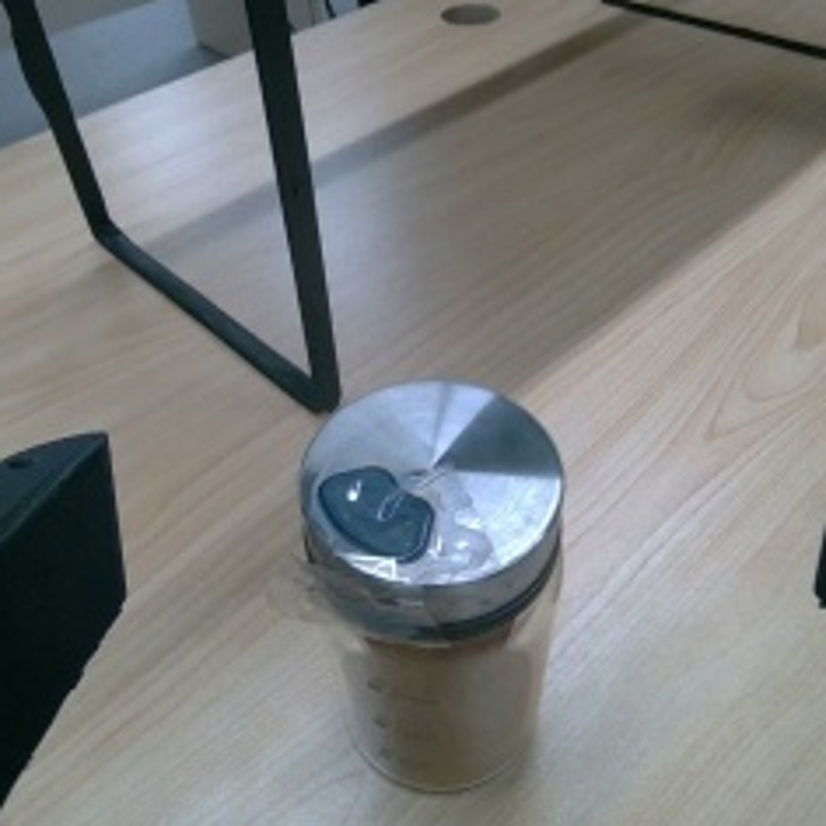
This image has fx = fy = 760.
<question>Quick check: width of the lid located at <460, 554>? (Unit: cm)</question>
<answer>Roughly 5.7 cm.</answer>
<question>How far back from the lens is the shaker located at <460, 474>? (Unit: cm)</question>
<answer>It's roughly 17.9 cm from the lens.</answer>
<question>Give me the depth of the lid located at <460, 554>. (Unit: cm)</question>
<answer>Approximately 16.5 cm.</answer>
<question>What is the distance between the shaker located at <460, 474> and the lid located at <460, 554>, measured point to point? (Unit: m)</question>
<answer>Roughly 0.022 m.</answer>
